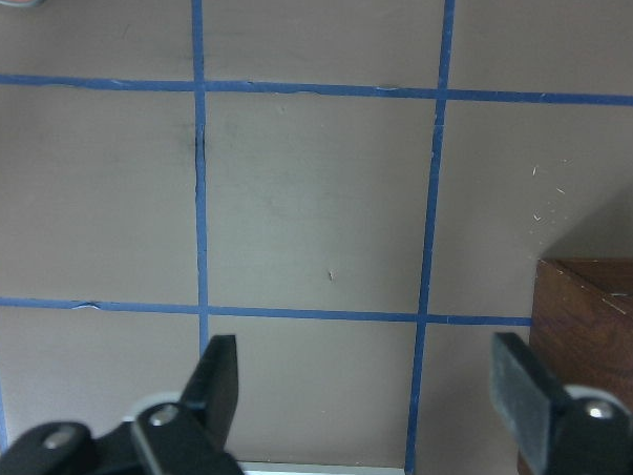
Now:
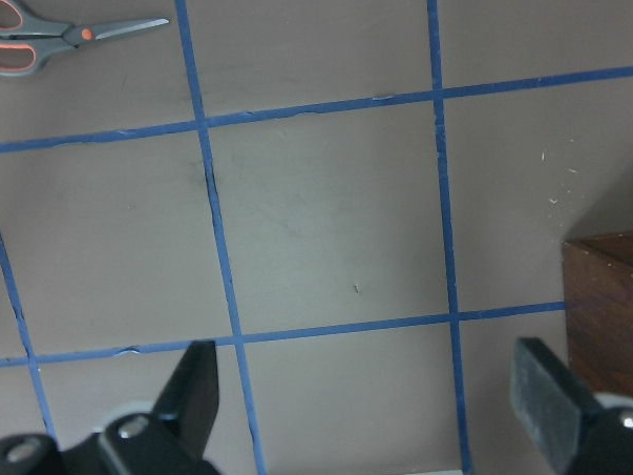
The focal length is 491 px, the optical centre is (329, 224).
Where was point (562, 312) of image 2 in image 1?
[527, 328]
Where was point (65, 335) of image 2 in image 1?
[26, 281]
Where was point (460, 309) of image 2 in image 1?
[429, 311]
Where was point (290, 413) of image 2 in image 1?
[245, 391]
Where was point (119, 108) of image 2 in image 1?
[116, 56]
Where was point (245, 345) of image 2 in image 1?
[209, 316]
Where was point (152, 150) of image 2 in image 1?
[145, 105]
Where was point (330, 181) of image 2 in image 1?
[320, 164]
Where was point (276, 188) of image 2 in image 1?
[265, 163]
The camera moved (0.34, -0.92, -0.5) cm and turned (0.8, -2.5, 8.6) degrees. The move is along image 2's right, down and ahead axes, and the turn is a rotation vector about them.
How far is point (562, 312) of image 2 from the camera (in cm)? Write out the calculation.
Match in image 1: (527, 328)
Lens distortion: small
With the camera's turn undone = (527, 328) rotated by (-0.8, 2.5, -8.6) degrees = (567, 304)
Disparity in y = 304 - 312 = -8 px, too small to triangulate
Depth by eye ~ 52.7 cm
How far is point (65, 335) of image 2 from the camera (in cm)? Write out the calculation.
Match in image 1: (26, 281)
Lens distortion: small
With the camera's turn undone = (26, 281) rotated by (-0.8, 2.5, -8.6) degrees = (66, 329)
Disparity in y = 329 - 335 = -6 px, too small to triangulate
Depth by eye ~ 54.6 cm
